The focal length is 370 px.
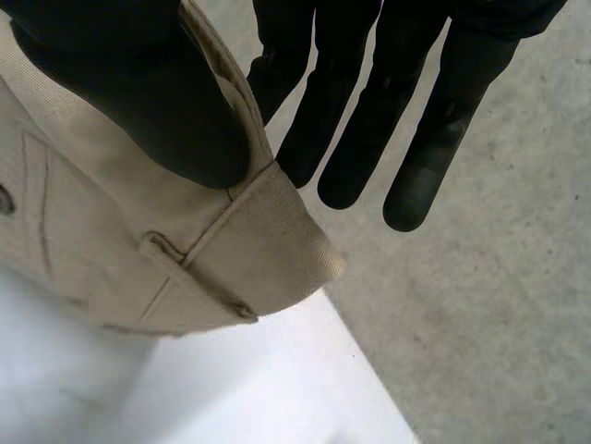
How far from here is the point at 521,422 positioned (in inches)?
23.50

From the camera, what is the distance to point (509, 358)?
59.9cm

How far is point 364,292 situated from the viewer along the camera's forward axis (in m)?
0.71

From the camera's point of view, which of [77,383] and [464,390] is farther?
[464,390]

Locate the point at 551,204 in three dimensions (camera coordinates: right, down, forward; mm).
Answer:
(403, -22, 559)

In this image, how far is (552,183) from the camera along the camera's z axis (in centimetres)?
55.7

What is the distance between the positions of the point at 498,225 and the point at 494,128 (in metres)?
0.16

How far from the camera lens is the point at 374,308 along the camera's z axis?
70.1 centimetres

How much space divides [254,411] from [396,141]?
1.636 feet

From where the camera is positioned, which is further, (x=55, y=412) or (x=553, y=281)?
(x=553, y=281)

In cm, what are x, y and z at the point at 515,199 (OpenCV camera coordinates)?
(36.0, -3.2, 58.2)

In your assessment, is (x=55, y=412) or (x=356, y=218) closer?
(x=55, y=412)

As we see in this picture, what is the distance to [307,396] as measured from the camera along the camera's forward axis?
0.50 m

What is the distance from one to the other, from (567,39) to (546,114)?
0.11 meters

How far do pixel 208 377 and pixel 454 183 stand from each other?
496mm

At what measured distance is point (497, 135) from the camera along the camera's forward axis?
0.59 m

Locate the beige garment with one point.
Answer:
[231, 250]

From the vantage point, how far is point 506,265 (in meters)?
0.59
